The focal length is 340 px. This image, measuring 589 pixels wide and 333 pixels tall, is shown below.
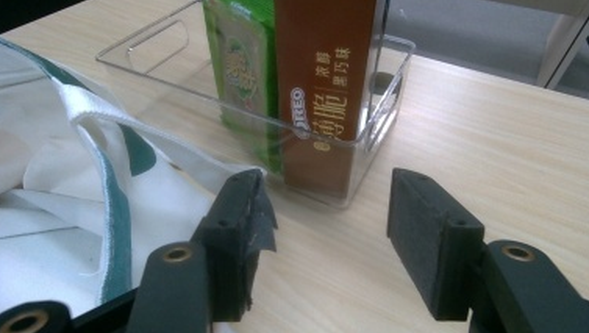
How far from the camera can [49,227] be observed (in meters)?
0.27

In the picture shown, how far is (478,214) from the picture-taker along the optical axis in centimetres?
27.5

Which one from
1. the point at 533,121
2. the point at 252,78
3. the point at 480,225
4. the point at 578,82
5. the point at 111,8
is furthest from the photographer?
the point at 578,82

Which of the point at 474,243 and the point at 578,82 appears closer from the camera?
the point at 474,243

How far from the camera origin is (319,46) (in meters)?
0.19

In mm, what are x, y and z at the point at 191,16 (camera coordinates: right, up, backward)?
(-118, 172, -391)

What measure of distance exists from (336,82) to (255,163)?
13.0cm

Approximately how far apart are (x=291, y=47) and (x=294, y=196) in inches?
5.30

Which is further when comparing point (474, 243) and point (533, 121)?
point (533, 121)

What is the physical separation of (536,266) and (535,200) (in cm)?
27.2

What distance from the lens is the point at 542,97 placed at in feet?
1.24

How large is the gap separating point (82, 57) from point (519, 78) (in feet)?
5.39

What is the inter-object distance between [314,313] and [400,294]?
61 millimetres

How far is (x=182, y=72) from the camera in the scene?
427 millimetres

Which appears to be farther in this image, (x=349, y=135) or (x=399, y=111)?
(x=399, y=111)

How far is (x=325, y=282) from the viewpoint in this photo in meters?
0.24

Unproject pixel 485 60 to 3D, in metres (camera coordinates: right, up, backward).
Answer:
(0.894, 0.498, -1.591)

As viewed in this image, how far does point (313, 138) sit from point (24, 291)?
0.23 meters

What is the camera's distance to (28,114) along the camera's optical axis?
0.28m

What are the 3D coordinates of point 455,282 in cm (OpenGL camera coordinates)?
(3.5, -2.5, -7.3)

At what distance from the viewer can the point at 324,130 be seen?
0.757 ft

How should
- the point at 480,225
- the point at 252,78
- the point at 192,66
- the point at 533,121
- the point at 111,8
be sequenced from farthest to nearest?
the point at 111,8, the point at 192,66, the point at 533,121, the point at 252,78, the point at 480,225

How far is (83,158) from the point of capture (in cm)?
30.3
